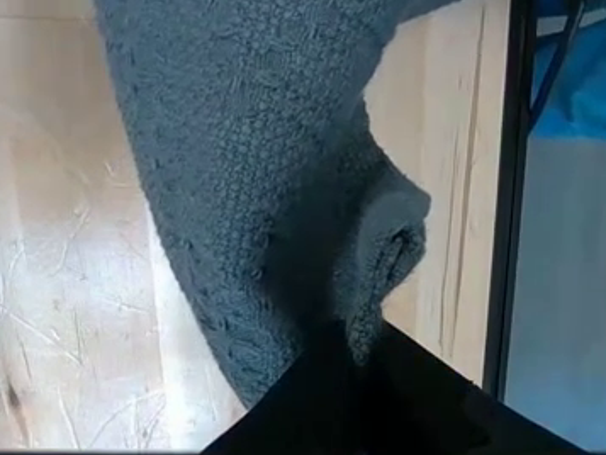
measured distance pixel (x=421, y=391) to the weave seen at (x=255, y=187) ... 61 mm
nearer the camera, pixel (x=445, y=38) or the weave seen at (x=255, y=187) ... The weave seen at (x=255, y=187)
extra depth of pixel (x=123, y=163) over pixel (x=421, y=391) ... 135 mm
